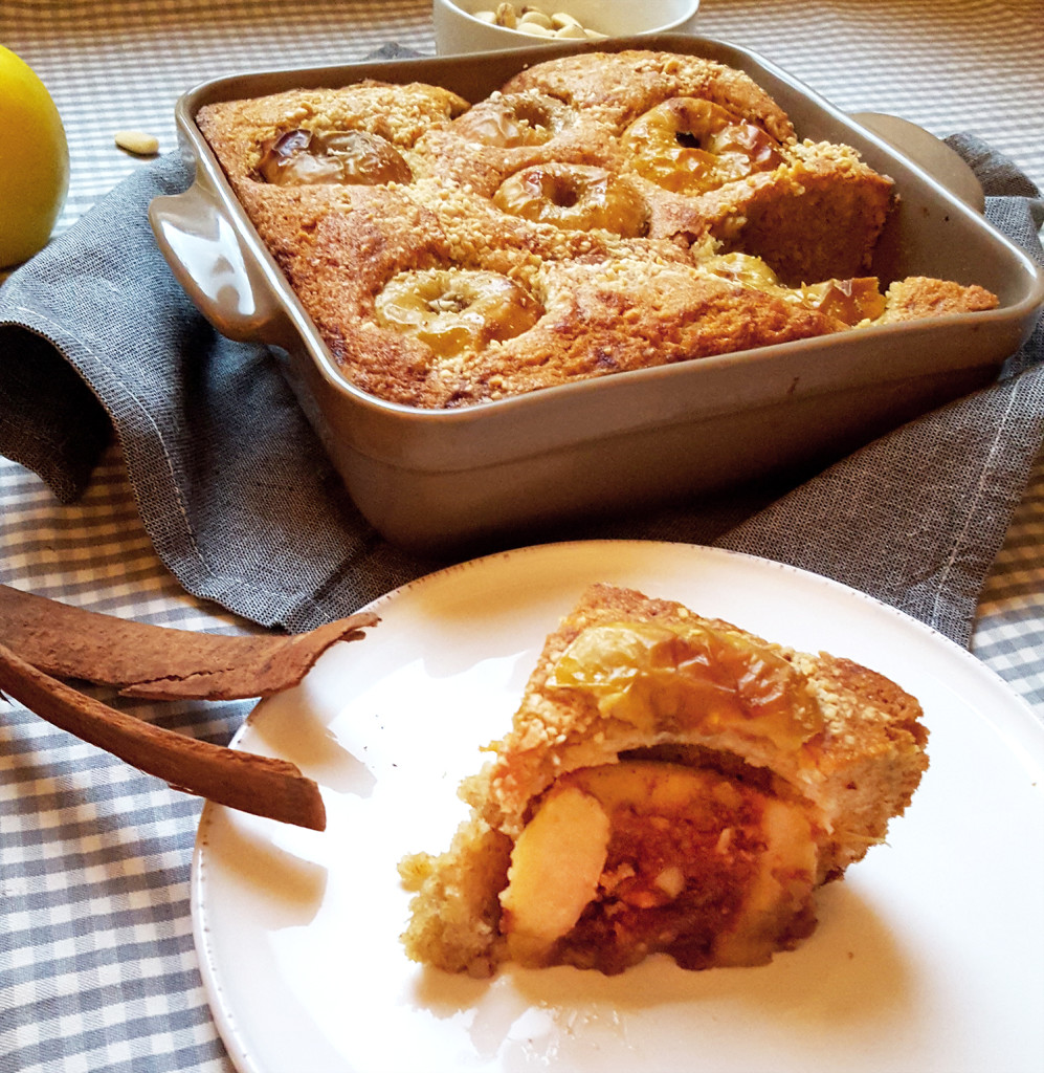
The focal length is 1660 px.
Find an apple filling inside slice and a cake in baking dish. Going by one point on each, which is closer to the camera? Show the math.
Apple filling inside slice: at (660, 872), depth ≈ 38.5 cm
Cake in baking dish: at (560, 222), depth ≈ 51.7 cm
Compare the depths: 38.5 < 51.7
Closer: apple filling inside slice
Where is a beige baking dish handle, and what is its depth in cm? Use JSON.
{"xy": [218, 266], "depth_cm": 48.3}
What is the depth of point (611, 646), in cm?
38.1
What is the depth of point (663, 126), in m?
0.56
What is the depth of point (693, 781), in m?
0.39
